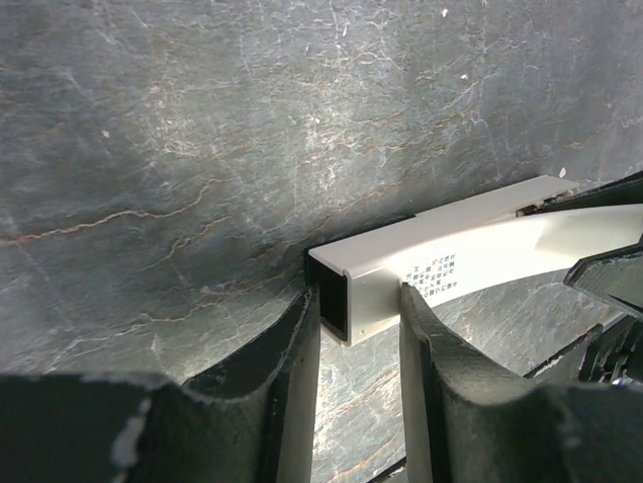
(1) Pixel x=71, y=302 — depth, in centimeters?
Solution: about 11.3 cm
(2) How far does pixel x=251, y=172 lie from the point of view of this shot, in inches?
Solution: about 5.1 in
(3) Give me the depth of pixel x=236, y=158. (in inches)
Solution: about 4.9 in
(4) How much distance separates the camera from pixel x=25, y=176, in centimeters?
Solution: about 9.9 cm
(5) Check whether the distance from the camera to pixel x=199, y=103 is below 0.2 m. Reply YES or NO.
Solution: YES
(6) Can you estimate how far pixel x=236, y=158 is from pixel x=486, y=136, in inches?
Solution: about 4.6 in
